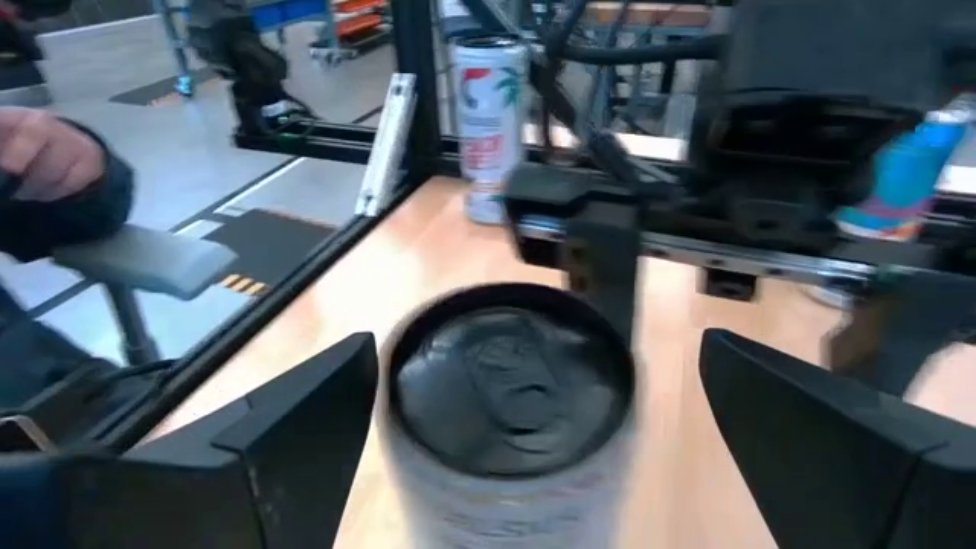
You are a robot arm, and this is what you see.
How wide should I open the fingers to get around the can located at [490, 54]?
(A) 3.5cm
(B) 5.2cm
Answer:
(B)
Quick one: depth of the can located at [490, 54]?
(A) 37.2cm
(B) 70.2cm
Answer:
(A)
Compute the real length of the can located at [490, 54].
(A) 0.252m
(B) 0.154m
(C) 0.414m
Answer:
(B)
